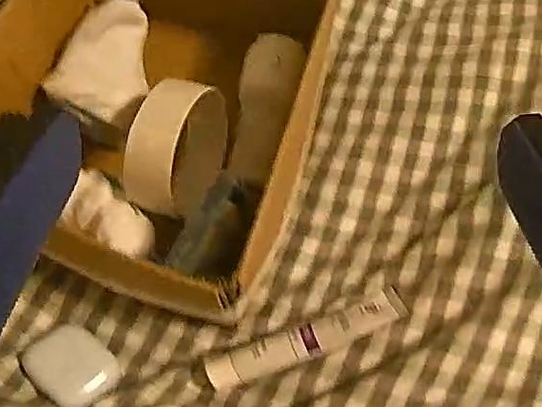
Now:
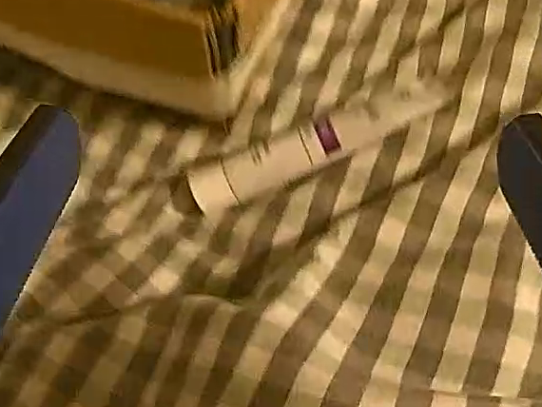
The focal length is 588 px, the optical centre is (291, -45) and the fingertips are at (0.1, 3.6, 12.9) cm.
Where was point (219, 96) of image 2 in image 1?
[228, 314]
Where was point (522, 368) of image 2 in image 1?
out of view
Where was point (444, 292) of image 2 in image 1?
out of view
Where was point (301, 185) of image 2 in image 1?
[289, 373]
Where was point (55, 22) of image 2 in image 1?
[96, 264]
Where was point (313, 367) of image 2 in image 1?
out of view
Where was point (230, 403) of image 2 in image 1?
out of view
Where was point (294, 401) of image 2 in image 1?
out of view
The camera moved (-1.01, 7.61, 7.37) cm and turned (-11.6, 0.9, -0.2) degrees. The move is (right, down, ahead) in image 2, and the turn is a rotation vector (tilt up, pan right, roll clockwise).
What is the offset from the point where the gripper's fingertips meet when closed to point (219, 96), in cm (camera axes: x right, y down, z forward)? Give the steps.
In image 1: (228, 314)
Lens distortion: too large to triangulate
Depth: about 22.0 cm
Right of the camera: about -2.8 cm
Down from the camera: about 5.4 cm
Offset = (right, down, depth) - fingertips = (-2.8, 5.4, 22.0) - (0.1, 3.6, 12.9) = (-2.9, 1.8, 9.1) cm
Between the fingers? no
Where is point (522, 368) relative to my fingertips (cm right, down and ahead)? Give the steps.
In image 1: out of view, so can't triangulate
Depth: about 14.0 cm
Right of the camera: about 7.2 cm
Down from the camera: about 13.0 cm
Offset = (right, down, depth) - fingertips = (7.2, 13.0, 14.0) - (0.1, 3.6, 12.9) = (7.1, 9.4, 1.1) cm
Between the fingers? no
